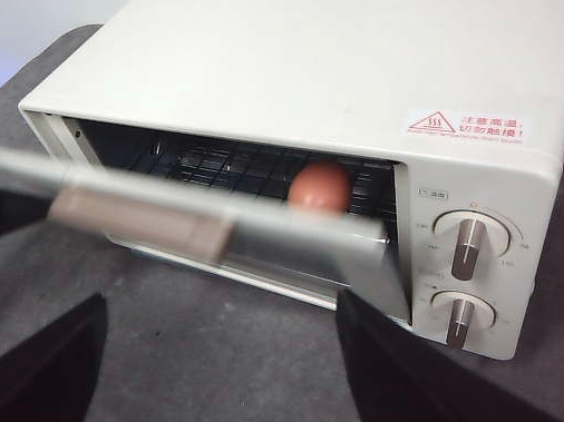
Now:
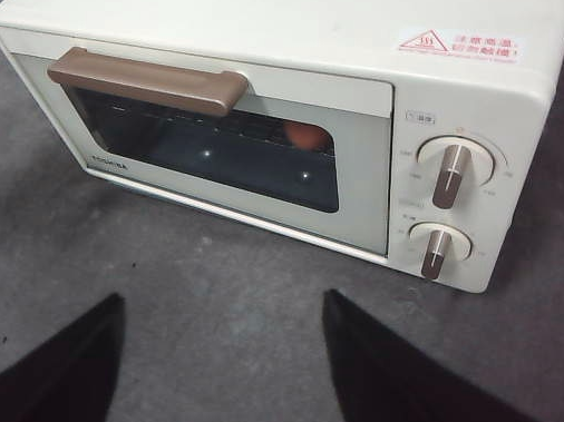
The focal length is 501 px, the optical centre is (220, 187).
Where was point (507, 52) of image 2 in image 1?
[513, 133]
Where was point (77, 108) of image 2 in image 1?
hidden
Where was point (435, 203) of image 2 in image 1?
[454, 274]
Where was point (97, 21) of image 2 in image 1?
[124, 106]
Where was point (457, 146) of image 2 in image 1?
[471, 220]
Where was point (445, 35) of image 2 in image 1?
[452, 116]
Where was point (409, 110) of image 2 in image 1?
[422, 187]
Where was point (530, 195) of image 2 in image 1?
[551, 257]
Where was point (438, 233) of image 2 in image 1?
[460, 302]
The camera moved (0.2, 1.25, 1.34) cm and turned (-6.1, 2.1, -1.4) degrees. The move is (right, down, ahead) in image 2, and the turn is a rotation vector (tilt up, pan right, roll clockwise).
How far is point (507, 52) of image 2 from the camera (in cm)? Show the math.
In image 1: (513, 133)
Lens distortion: small
With the camera's turn undone = (513, 133) rotated by (6.1, -2.1, 1.4) degrees = (495, 87)
Parallax in y = 87 - 52 = 35 px
Pixels from centre = 87 - 187 = -100 px
Depth = (focal length * move down - pixels from centre * move ahead) / parallax = (501 * 1.25 - (-100) * 1.34) / 35 = (626.25 - (-134)) / 35 = 760.25 / 35 = 21.7 cm
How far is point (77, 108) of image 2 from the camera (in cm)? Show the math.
In image 1: hidden, so can't triangulate
Estimated depth ~ 41.6 cm
